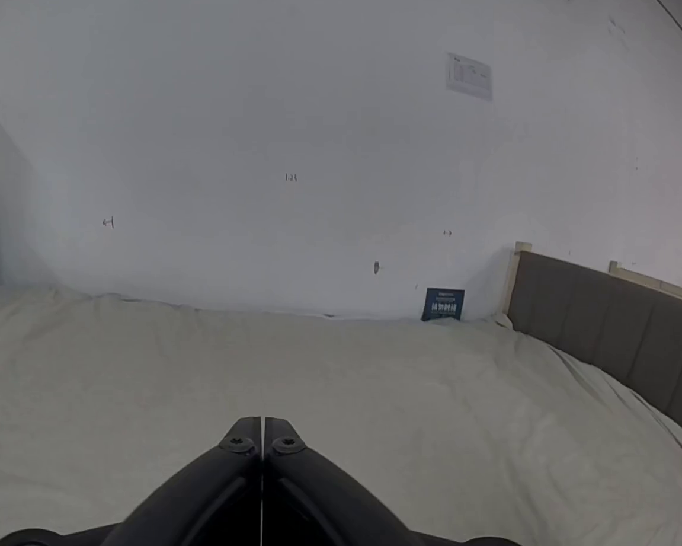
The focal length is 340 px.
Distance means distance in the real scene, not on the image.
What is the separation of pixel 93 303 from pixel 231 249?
50.1 cm

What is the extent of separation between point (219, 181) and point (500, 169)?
1097 mm

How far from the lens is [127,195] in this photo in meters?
0.98

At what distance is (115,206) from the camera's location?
97.8 cm

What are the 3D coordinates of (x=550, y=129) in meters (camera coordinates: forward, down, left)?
(1.293, -0.631, -0.992)

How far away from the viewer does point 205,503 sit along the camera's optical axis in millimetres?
58

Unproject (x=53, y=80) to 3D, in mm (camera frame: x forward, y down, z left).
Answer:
(803, -751, 1035)

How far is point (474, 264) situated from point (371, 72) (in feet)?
2.71

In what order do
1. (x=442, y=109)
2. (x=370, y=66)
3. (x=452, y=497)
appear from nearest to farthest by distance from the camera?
1. (x=452, y=497)
2. (x=370, y=66)
3. (x=442, y=109)

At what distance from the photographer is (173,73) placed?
3.037ft

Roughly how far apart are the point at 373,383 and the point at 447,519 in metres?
0.37

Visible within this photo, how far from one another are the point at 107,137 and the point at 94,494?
112.1cm

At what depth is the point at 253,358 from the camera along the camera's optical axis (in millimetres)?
749

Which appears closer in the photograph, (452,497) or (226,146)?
(452,497)

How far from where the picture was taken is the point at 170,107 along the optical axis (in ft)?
3.12

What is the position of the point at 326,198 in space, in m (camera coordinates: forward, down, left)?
(1.140, -0.255, 0.046)

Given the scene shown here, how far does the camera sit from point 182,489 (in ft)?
0.20

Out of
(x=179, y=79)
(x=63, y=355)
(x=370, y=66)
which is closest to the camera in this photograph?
(x=63, y=355)

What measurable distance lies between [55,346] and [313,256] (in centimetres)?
84.6

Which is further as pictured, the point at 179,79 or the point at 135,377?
the point at 179,79

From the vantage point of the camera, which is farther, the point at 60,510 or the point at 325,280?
the point at 325,280

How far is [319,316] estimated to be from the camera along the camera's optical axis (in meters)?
1.20

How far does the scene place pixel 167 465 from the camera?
0.37 metres
